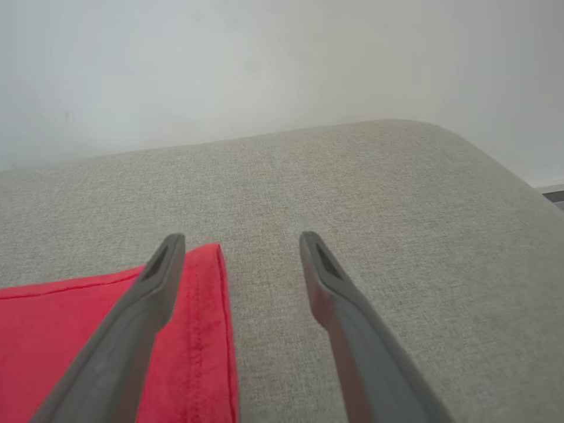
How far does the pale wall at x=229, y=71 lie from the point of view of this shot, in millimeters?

~395 millimeters

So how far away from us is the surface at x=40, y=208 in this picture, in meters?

~0.211 meters

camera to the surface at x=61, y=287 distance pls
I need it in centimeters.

~14.6 centimeters

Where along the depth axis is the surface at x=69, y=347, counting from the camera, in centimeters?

~12.3 centimeters

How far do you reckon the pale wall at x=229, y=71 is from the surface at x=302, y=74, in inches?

~4.0 inches

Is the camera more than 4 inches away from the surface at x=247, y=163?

yes

